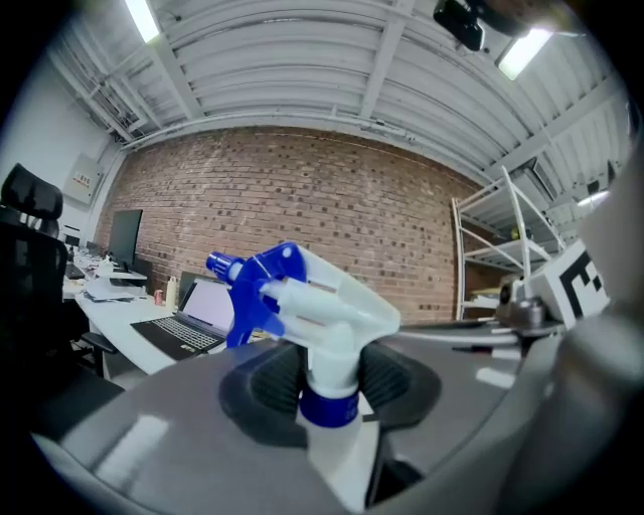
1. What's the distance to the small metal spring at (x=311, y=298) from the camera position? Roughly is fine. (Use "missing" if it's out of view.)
missing
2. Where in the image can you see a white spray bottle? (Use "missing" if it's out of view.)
(x=332, y=312)
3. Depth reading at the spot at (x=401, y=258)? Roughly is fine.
Depth: 108 cm.
